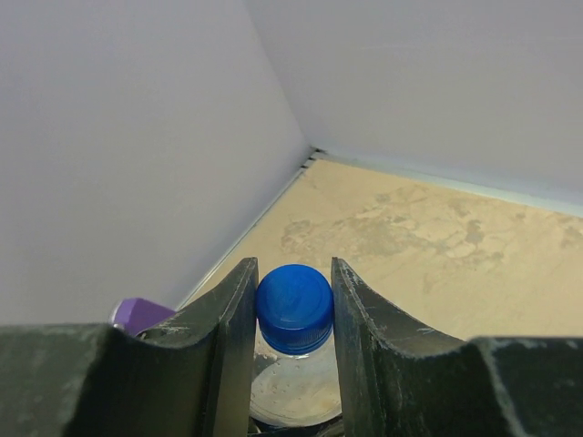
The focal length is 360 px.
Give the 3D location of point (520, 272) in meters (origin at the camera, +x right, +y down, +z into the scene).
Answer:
(0.304, 0.067, 0.486)

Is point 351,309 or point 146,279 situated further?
point 146,279

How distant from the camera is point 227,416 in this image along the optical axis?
0.083 meters

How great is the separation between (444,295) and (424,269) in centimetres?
5.3

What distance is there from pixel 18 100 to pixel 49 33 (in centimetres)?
10.3

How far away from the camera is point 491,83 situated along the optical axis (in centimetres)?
48.7

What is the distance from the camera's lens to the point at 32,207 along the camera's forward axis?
0.536 m

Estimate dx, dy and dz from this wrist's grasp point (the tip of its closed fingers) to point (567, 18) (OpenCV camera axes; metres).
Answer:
(0.292, -0.240, 0.234)

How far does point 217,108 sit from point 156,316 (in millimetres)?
419

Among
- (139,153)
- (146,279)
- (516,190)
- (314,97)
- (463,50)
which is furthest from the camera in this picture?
(314,97)

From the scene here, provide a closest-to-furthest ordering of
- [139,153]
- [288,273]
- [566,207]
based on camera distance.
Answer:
[288,273] < [566,207] < [139,153]

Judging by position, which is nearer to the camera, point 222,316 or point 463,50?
point 222,316

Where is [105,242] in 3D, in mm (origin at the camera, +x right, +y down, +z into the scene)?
(-340, 33, 625)

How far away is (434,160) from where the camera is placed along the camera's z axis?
659 millimetres

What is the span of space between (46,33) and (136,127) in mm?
170

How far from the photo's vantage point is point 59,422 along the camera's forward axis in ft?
0.099

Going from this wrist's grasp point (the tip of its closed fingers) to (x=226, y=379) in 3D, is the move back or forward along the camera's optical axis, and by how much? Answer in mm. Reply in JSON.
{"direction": "back", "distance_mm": 69}

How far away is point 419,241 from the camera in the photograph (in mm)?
584

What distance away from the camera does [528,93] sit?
46.4cm

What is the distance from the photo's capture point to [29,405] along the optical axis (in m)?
0.030

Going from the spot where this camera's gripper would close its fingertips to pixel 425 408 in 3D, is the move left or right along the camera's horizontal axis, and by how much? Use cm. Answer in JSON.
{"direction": "right", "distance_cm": 1.9}

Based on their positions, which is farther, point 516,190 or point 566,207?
point 516,190

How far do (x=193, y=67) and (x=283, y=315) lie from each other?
25.09 inches

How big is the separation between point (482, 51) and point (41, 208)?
672mm

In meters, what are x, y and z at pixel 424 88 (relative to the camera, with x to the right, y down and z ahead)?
(0.199, -0.213, 0.561)

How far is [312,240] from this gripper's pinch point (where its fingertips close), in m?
0.531

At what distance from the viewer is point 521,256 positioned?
0.500 m
